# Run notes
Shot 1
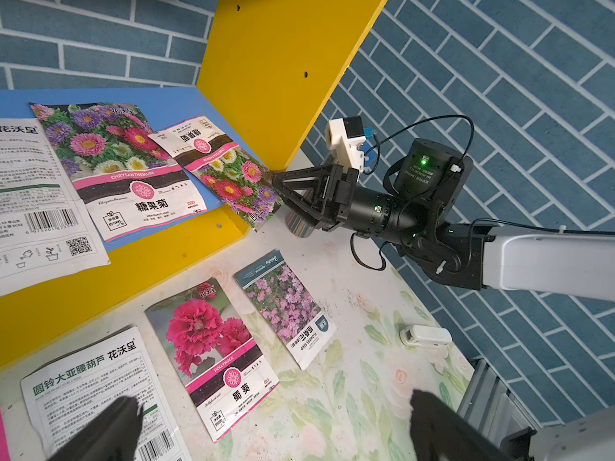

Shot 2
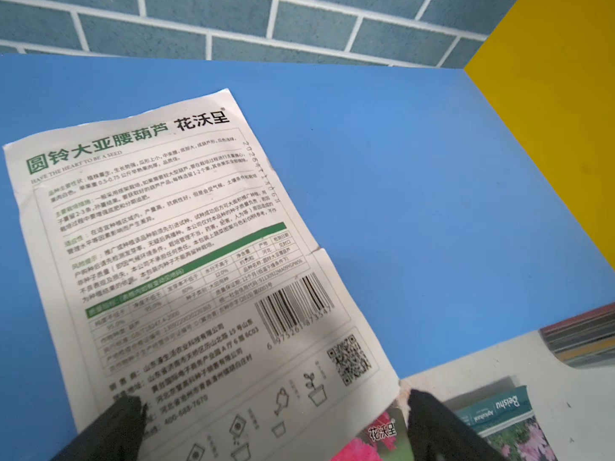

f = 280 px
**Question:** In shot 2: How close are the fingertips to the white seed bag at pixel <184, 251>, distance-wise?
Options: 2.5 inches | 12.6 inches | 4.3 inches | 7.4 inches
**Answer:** 2.5 inches

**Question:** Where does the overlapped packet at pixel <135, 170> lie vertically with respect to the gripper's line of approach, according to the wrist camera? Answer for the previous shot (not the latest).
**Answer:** up by 0.4 inches

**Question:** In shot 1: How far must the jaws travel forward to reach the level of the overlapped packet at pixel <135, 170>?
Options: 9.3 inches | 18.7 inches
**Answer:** 9.3 inches

